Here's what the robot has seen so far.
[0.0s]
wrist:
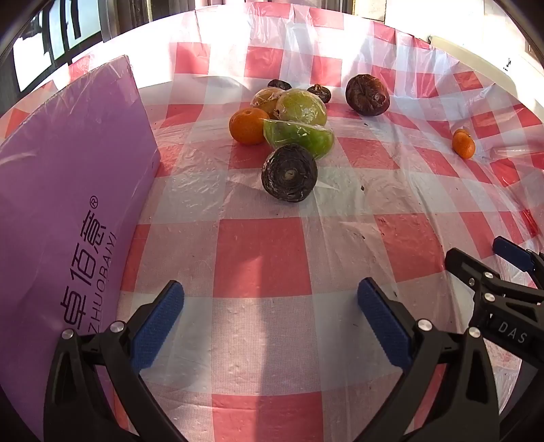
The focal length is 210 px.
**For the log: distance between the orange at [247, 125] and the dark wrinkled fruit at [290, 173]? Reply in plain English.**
The distance of the orange at [247, 125] from the dark wrinkled fruit at [290, 173] is about 7.5 centimeters.

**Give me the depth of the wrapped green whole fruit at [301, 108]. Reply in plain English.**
From the viewpoint of this photo, the wrapped green whole fruit at [301, 108] is 19.0 centimeters away.

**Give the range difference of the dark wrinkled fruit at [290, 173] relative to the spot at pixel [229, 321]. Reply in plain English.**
The dark wrinkled fruit at [290, 173] is farther from the camera than the spot at pixel [229, 321] by 3.7 centimeters.

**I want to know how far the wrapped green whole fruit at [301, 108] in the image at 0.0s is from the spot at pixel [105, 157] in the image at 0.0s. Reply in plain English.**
The vector from the wrapped green whole fruit at [301, 108] in the image at 0.0s to the spot at pixel [105, 157] in the image at 0.0s has a length of 18.1 centimeters.

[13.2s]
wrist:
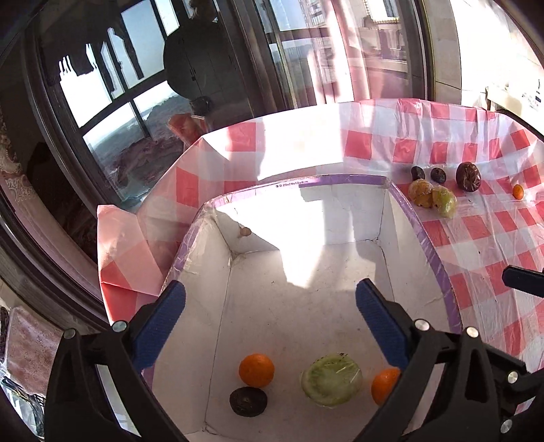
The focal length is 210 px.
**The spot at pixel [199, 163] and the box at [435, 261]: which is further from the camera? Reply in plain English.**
Between the spot at pixel [199, 163] and the box at [435, 261], the greater distance from the camera belongs to the spot at pixel [199, 163].

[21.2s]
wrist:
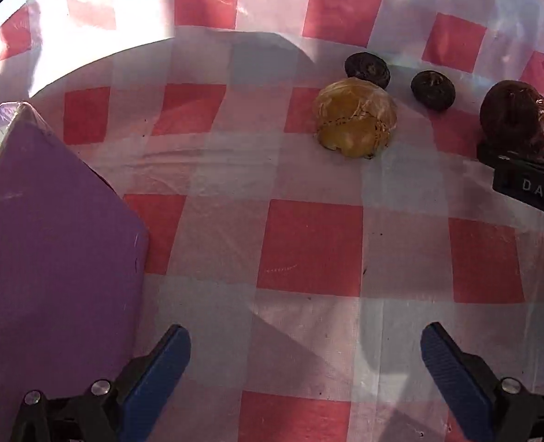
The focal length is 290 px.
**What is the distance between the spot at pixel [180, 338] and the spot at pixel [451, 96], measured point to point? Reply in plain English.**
Measured in 3D, the distance from the spot at pixel [180, 338] to the spot at pixel [451, 96] is 25.0 centimeters.

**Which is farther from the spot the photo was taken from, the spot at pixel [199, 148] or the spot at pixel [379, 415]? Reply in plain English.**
Comparing the spot at pixel [199, 148] with the spot at pixel [379, 415], the object at greater depth is the spot at pixel [199, 148].

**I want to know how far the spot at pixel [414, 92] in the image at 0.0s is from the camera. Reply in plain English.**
The spot at pixel [414, 92] in the image at 0.0s appears at a camera distance of 27.8 centimeters.

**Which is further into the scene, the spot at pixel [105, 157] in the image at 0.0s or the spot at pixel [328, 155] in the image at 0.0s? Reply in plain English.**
Between the spot at pixel [105, 157] in the image at 0.0s and the spot at pixel [328, 155] in the image at 0.0s, the one lying at greater depth is the spot at pixel [328, 155] in the image at 0.0s.

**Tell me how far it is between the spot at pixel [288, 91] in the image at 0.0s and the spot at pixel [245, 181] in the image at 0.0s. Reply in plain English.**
Going straight from the spot at pixel [288, 91] in the image at 0.0s to the spot at pixel [245, 181] in the image at 0.0s covers 12.2 centimeters.

